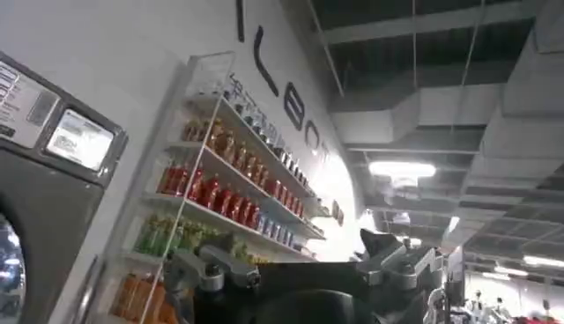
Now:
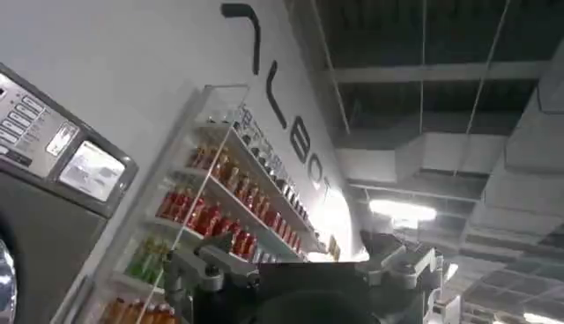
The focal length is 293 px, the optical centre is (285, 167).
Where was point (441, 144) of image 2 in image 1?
[437, 99]
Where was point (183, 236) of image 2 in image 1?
[185, 209]
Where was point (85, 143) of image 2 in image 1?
[67, 111]
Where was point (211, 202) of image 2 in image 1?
[210, 173]
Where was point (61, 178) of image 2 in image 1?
[48, 148]
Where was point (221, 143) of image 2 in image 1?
[213, 115]
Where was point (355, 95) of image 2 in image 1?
[347, 56]
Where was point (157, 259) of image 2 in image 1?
[162, 232]
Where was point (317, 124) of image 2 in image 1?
[310, 89]
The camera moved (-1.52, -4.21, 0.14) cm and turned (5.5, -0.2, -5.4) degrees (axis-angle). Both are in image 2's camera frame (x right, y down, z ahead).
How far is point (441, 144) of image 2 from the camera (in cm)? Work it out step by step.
In image 1: (437, 99)
Lens distortion: small
Corrected for the turn = (437, 99) rotated by (-5.5, 0.2, 5.4) degrees = (440, 142)
Parallax in y = 142 - 144 = -2 px, too small to triangulate
Estimated depth ≈ 464.3 cm
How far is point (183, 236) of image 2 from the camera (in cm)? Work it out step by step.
In image 1: (185, 209)
Lens distortion: small
Corrected for the turn = (185, 209) rotated by (-5.5, 0.2, 5.4) degrees = (180, 228)
Parallax in y = 228 - 236 = -8 px, too small to triangulate
Estimated depth ≈ 156.8 cm
